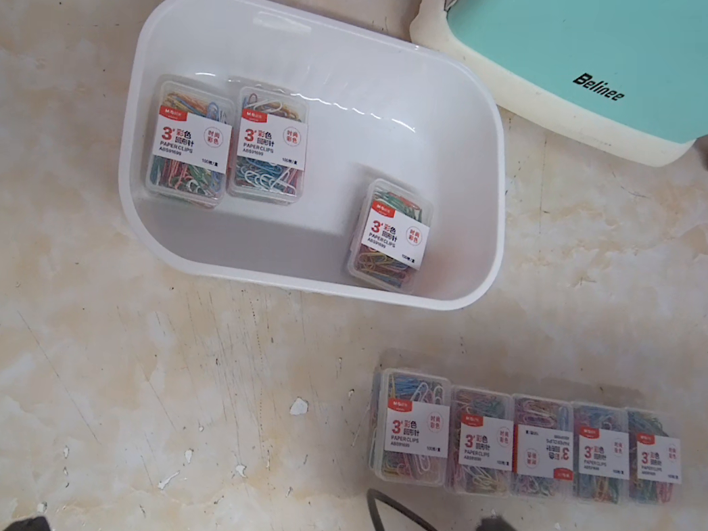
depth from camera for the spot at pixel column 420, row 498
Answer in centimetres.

Looks like 34 centimetres.

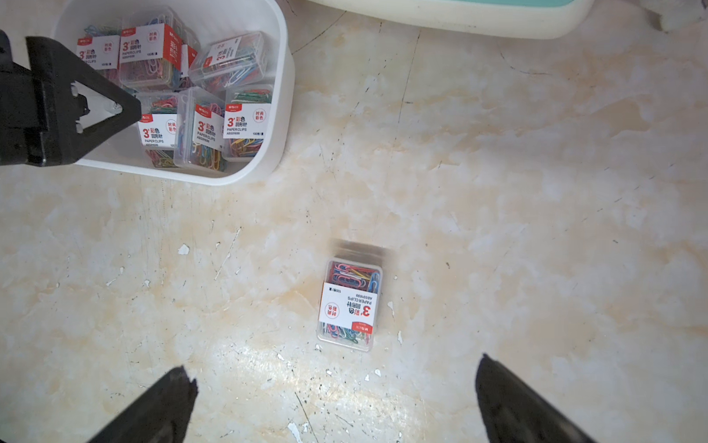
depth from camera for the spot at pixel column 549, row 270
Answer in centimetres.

Looks like 27 centimetres.

